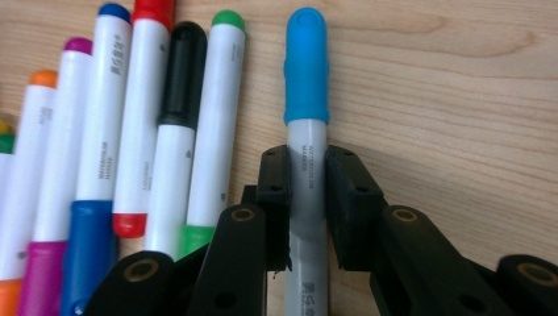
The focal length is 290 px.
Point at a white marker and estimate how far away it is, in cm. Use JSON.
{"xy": [225, 45], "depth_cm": 11.6}
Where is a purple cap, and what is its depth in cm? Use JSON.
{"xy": [78, 44], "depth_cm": 12.7}
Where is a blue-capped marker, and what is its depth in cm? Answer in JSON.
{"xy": [307, 69], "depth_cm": 9.3}
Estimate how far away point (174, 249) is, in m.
0.106
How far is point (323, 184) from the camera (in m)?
0.092
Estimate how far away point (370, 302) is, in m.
0.105
